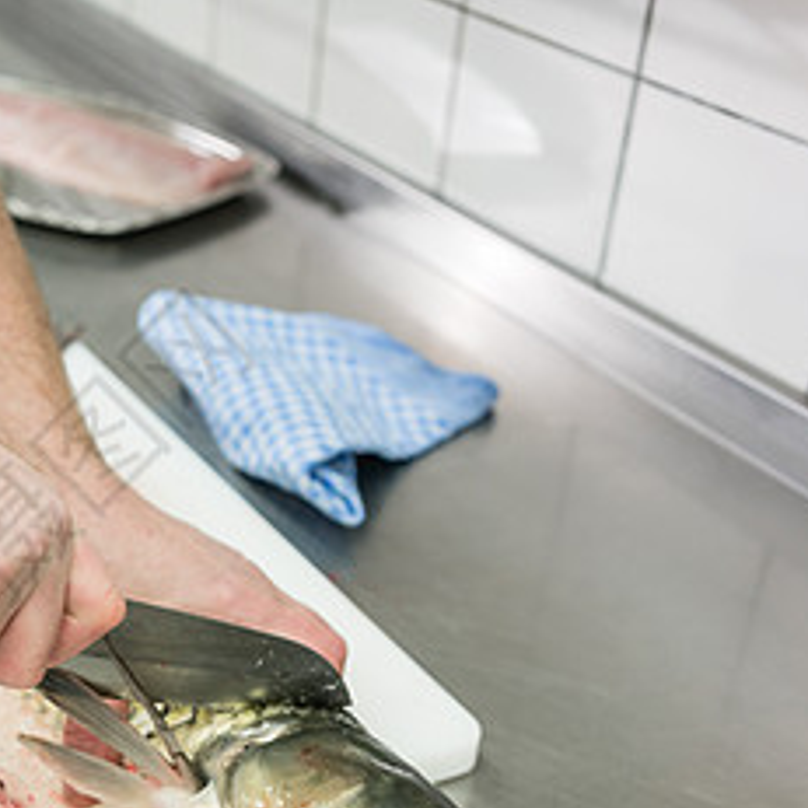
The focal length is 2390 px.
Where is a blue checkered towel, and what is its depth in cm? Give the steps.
Pixel: (309, 393)
Edges: (141, 334), (477, 421)
Apparent span = sqrt((477 - 141)**2 + (421 - 334)**2) = 347 px
Real span ~ 20.2 cm
Depth = focal length * real span / apparent span = 2390 * 20.2 / 347 = 139.1 cm
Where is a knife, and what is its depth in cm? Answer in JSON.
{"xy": [103, 666], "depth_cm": 109.1}
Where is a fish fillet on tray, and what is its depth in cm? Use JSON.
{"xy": [99, 159], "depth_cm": 172.0}
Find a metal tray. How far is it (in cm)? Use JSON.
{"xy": [106, 208], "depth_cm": 167.1}
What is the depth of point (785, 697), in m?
1.190
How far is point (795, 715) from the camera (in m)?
1.179
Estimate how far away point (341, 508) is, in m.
1.320
